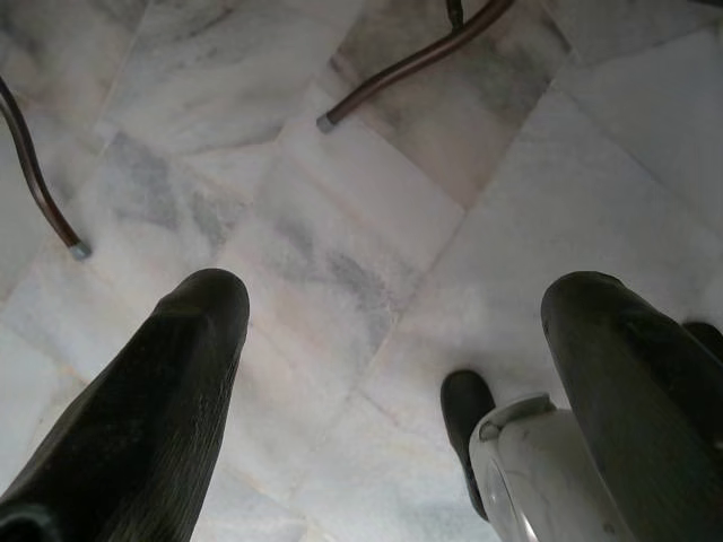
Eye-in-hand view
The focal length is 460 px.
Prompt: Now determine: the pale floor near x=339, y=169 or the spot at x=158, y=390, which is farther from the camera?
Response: The pale floor near x=339, y=169.

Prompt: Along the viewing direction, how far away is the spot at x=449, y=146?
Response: Around 63.6 centimetres.

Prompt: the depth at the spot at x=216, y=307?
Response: Around 8.2 centimetres.

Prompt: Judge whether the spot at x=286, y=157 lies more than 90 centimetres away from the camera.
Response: No.

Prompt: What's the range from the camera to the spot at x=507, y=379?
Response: Around 59.0 centimetres.

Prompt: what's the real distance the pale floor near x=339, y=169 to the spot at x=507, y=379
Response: Around 36.3 centimetres.

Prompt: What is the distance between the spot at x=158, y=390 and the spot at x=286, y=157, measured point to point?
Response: Around 63.0 centimetres.

